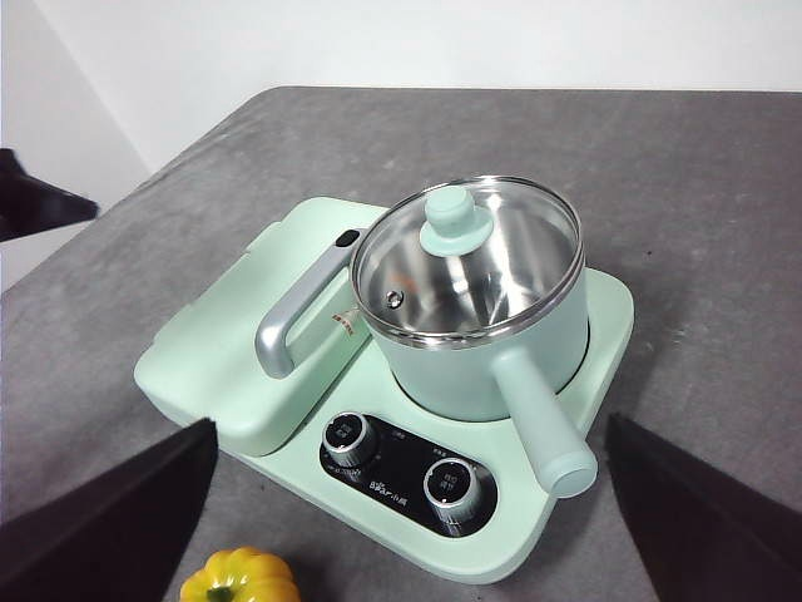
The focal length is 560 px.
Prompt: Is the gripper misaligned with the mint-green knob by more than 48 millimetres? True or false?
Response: False.

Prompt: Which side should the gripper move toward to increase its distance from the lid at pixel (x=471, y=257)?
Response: Left.

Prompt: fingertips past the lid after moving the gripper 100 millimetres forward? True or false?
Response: False.

